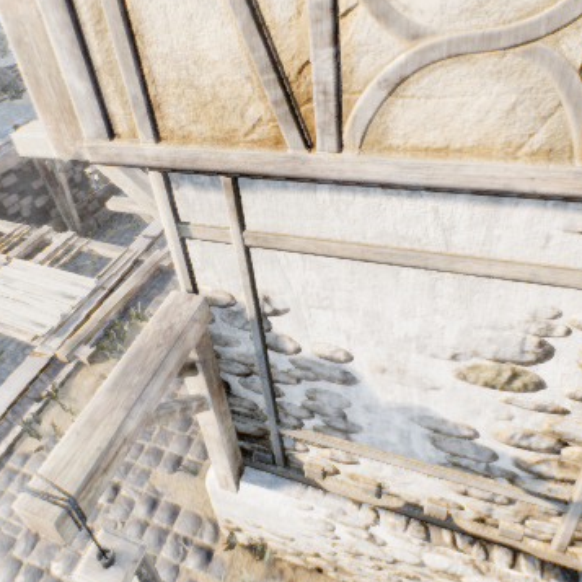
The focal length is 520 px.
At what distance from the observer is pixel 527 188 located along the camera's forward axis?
201 cm

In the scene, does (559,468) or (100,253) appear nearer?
(559,468)

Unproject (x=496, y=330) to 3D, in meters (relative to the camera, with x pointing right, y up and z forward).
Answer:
(1.04, -0.18, 2.83)

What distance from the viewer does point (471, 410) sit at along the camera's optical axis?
10.8 ft

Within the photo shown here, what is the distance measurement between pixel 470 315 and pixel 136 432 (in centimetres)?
184

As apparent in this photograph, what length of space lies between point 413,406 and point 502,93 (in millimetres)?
2130

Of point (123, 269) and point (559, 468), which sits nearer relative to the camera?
point (559, 468)

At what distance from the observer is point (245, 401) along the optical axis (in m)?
4.09

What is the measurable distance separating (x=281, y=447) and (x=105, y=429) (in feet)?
6.37

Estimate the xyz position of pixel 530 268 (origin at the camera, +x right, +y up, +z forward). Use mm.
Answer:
(1068, 119, 2488)

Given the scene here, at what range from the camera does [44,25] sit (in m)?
2.22

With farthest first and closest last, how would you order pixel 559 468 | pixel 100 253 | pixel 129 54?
1. pixel 100 253
2. pixel 559 468
3. pixel 129 54

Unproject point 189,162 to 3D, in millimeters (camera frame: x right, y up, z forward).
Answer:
(-491, 624, 2417)

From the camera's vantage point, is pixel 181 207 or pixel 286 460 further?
pixel 286 460

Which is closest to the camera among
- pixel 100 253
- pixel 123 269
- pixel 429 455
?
pixel 429 455

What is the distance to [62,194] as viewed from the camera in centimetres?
1415

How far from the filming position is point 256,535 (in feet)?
16.2

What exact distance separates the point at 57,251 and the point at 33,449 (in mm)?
4003

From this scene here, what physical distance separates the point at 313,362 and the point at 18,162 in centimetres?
1287

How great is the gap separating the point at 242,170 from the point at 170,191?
27.9 inches

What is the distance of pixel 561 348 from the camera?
2.78 m

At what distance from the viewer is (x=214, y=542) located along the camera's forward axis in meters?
5.20

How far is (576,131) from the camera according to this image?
1876mm
